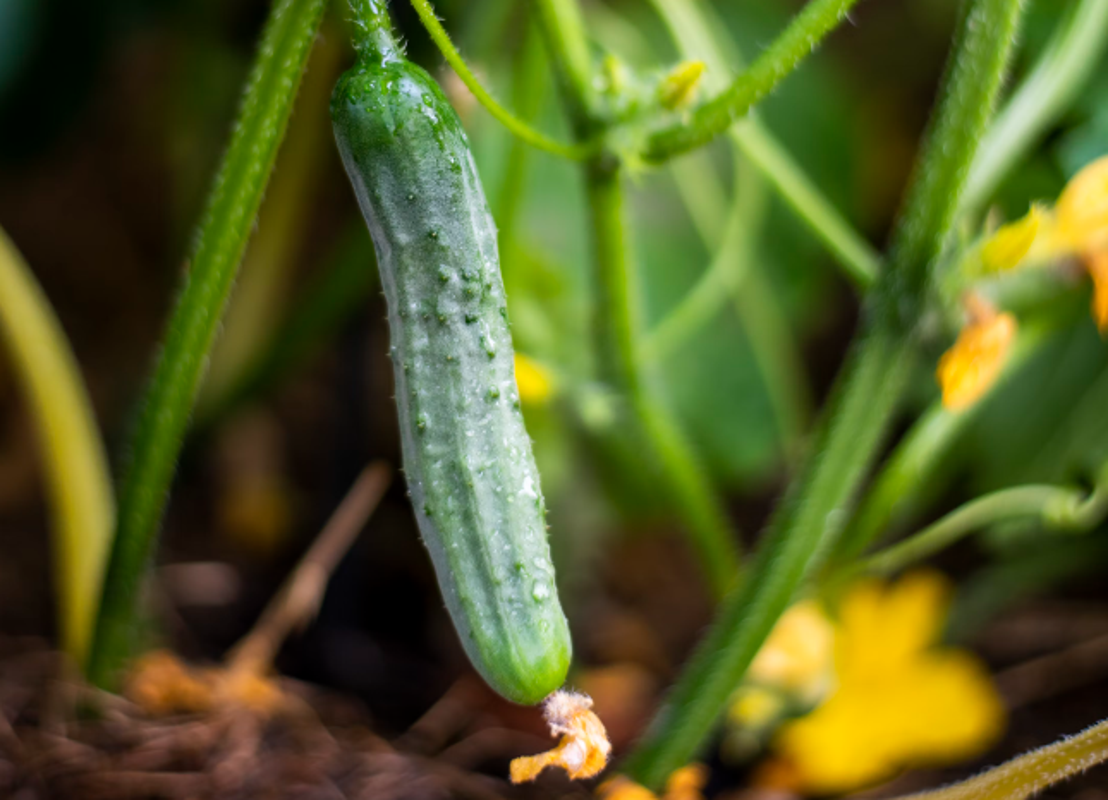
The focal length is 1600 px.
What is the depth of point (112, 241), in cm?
47.2
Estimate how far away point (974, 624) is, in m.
0.41
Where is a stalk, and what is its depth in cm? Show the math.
Pixel: (638, 387)
Edges: (590, 167), (720, 593)
Size in the image = sqrt((720 - 590)^2 + (593 - 167)^2) = 445 px
Real size ≈ 9.0 cm
Depth = focal length * real size / size in the image = 1600 * 9.0 / 445 = 32.4 cm
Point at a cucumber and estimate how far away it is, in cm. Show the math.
Pixel: (450, 366)
Edges: (373, 0), (528, 701)
Size in the image = sqrt((528 - 373)^2 + (701 - 0)^2) = 718 px
Real size ≈ 10.5 cm
Depth = focal length * real size / size in the image = 1600 * 10.5 / 718 = 23.4 cm
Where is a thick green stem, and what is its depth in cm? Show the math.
Pixel: (779, 558)
Edges: (648, 785), (902, 339)
Size in the image = sqrt((902 - 648)^2 + (785 - 339)^2) = 513 px
Real size ≈ 9.8 cm
Depth = focal length * real size / size in the image = 1600 * 9.8 / 513 = 30.6 cm
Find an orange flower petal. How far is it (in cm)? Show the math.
Pixel: (974, 359)
Edges: (947, 407), (1004, 315)
Size in the image = sqrt((1004 - 947)^2 + (407 - 315)^2) = 108 px
Real size ≈ 1.9 cm
Depth = focal length * real size / size in the image = 1600 * 1.9 / 108 = 28.1 cm
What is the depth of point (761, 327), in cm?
44.5
